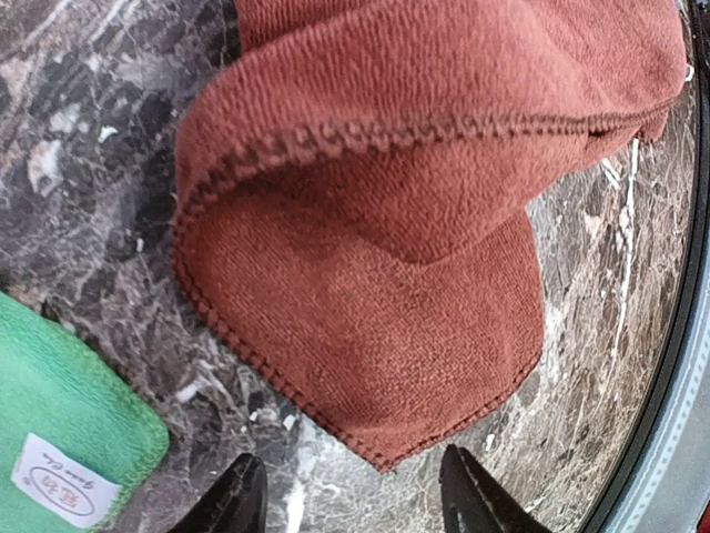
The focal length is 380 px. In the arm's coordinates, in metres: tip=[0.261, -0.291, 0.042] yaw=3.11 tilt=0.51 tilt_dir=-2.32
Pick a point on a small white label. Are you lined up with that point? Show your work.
Small white label: pixel (64, 488)
Where the gripper would land: (327, 432)
Error right in the image ≈ -0.091 m
Error up in the image ≈ -0.015 m
Image right, in the arm's axes = (cos(yaw), sin(yaw)) = (cos(3.11), sin(3.11)) = (-1.000, 0.032)
Image up, in the arm's axes = (-sin(yaw), cos(yaw)) = (-0.032, -1.000)
Move = error right × image right + error up × image up = -0.091 × (-1.000, 0.032) + (-0.015) × (-0.032, -1.000) = (0.091, 0.012) m
Goal = tip + move = (0.261, -0.291) + (0.091, 0.012) = (0.352, -0.279) m
Length of the move = √(0.091² + 0.012²) = 0.092 m
Lined up (within 0.02 m)? 0.092 ≥ 0.02, so no
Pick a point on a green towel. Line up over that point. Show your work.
Green towel: pixel (92, 441)
Where the gripper would land: (327, 432)
Error right in the image ≈ -0.076 m
Error up in the image ≈ 0.003 m
Image right, in the arm's axes = (cos(yaw), sin(yaw)) = (cos(3.11), sin(3.11)) = (-1.000, 0.032)
Image up, in the arm's axes = (-sin(yaw), cos(yaw)) = (-0.032, -1.000)
Move = error right × image right + error up × image up = -0.076 × (-1.000, 0.032) + 0.003 × (-0.032, -1.000) = (0.076, -0.005) m
Goal = tip + move = (0.261, -0.291) + (0.076, -0.005) = (0.337, -0.296) m
Length of the move = √(0.076² + (-0.005)²) = 0.076 m
Already lined up (within 0.02 m)? 0.076 ≥ 0.02, so no
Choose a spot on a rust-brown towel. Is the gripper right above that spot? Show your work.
Rust-brown towel: pixel (358, 210)
Where the gripper would land: (327, 432)
Error right in the image ≈ 0.000 m
Error up in the image ≈ 0.067 m
Image right, in the arm's axes = (cos(yaw), sin(yaw)) = (cos(3.11), sin(3.11)) = (-1.000, 0.032)
Image up, in the arm's axes = (-sin(yaw), cos(yaw)) = (-0.032, -1.000)
Move = error right × image right + error up × image up = 0.000 × (-1.000, 0.032) + 0.067 × (-0.032, -1.000) = (-0.002, -0.067) m
Goal = tip + move = (0.261, -0.291) + (-0.002, -0.067) = (0.259, -0.358) m
Length of the move = √((-0.002)² + (-0.067)²) = 0.067 m
Lined up (within 0.02 m)? 0.067 ≥ 0.02, so no
